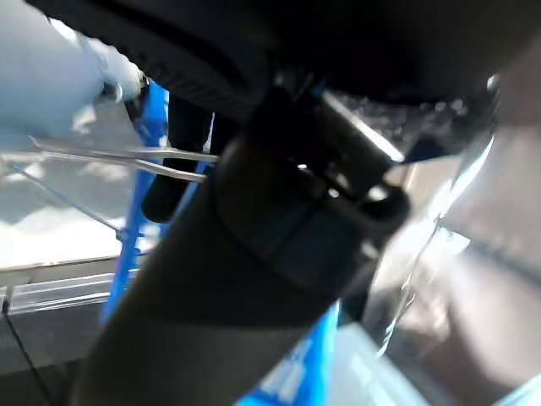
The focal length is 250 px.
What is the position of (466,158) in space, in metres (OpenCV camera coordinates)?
(0.521, -0.154, 0.682)

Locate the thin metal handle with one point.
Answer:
(127,161)

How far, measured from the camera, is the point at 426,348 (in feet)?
2.714

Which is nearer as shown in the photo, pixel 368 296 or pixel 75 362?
pixel 75 362

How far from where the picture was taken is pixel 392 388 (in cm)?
67.1

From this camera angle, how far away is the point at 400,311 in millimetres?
896

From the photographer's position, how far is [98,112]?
464 mm

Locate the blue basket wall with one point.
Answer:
(139, 228)

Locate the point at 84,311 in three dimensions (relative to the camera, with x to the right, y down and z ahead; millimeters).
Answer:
(-340, 174, 462)

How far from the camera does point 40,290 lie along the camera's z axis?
0.462 m

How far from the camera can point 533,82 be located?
0.529 meters

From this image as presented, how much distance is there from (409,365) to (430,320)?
7.66 inches

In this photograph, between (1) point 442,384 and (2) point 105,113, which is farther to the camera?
(1) point 442,384

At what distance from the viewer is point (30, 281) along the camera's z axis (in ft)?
1.579

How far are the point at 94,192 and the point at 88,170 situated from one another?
0.151 feet

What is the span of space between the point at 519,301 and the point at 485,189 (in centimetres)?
29.0

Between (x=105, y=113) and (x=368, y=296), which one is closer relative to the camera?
(x=105, y=113)

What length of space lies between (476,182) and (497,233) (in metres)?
0.151

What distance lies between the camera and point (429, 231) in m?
0.767
